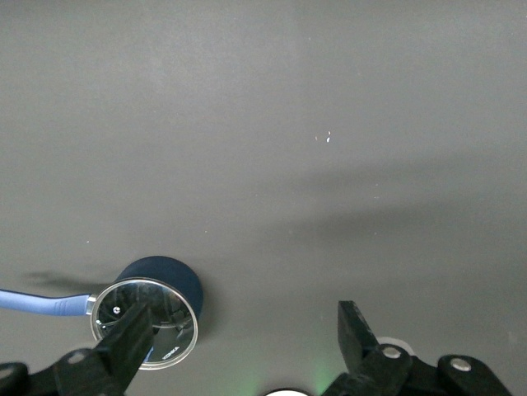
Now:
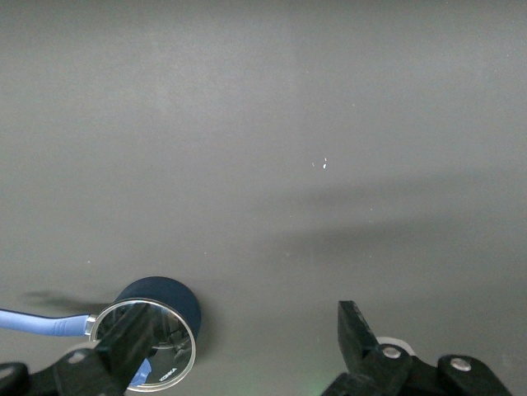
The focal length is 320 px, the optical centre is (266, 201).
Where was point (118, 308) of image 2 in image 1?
[118, 288]
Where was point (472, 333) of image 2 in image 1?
[477, 310]
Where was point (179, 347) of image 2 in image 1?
[181, 327]
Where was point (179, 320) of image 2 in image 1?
[181, 300]
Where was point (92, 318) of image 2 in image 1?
[93, 297]
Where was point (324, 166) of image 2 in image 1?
[328, 139]
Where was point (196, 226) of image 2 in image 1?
[195, 204]
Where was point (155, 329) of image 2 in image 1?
[156, 308]
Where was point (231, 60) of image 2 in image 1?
[229, 27]
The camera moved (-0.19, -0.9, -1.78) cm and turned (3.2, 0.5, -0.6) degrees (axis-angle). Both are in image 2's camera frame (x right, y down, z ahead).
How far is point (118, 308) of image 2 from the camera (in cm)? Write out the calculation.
In image 1: (118, 288)
Lens distortion: small
Without the rotation = (118, 288) rotated by (-3.2, -0.5, 0.6) degrees = (111, 306)
Disparity in x = 111 - 118 = -7 px, too small to triangulate
Depth ≈ 50.8 cm
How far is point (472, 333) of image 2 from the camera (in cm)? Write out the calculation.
In image 1: (477, 310)
Lens distortion: small
Without the rotation = (477, 310) rotated by (-3.2, -0.5, 0.6) degrees = (476, 332)
Disparity in x = 476 - 472 = 4 px, too small to triangulate
Depth ≈ 60.6 cm
